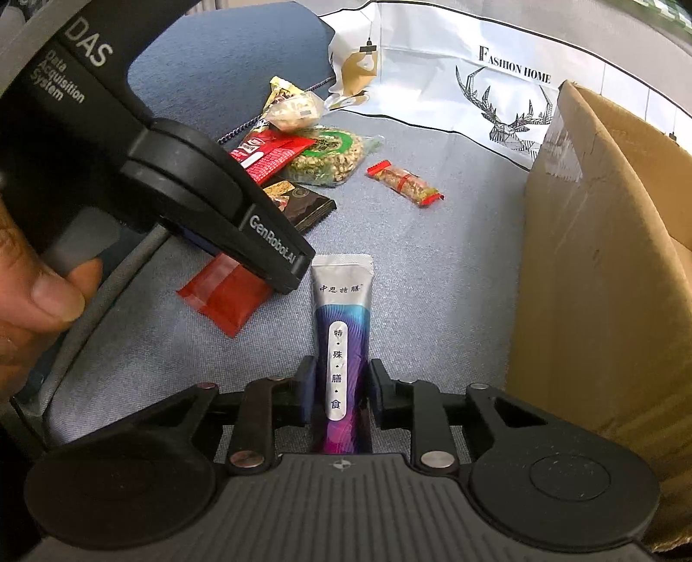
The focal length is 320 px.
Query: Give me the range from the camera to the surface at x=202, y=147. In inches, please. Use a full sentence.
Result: From the viewpoint of this photo, the surface at x=202, y=147 is 3.0 in away.
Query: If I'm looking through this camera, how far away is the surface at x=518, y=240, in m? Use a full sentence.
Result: The surface at x=518, y=240 sits 0.244 m from the camera.
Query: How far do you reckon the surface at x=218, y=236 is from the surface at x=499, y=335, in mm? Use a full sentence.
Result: The estimated distance from the surface at x=499, y=335 to the surface at x=218, y=236 is 173 mm.
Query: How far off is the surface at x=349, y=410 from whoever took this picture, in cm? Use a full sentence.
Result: Relative to the camera, the surface at x=349, y=410 sits at a depth of 10.6 cm.
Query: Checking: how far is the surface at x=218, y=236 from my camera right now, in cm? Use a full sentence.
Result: The range from the camera to the surface at x=218, y=236 is 9.6 cm.
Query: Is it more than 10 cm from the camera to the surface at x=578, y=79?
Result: yes
